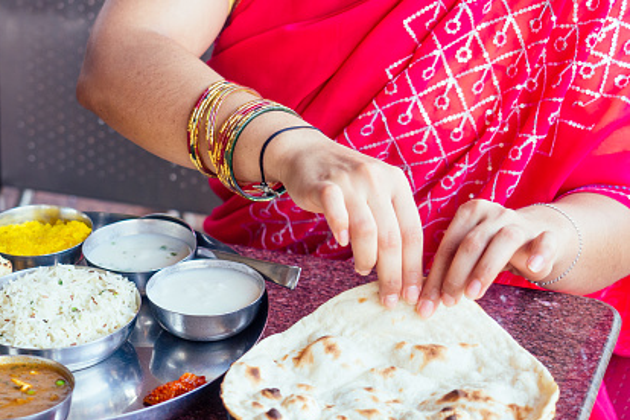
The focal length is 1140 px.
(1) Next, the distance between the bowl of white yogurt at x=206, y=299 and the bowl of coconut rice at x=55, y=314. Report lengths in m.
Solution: 0.131 m
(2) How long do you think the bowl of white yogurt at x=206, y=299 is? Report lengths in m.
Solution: 0.093 m
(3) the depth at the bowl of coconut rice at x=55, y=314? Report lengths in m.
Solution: 0.863 m
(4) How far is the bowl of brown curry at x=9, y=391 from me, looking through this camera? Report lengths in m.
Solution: 0.784 m
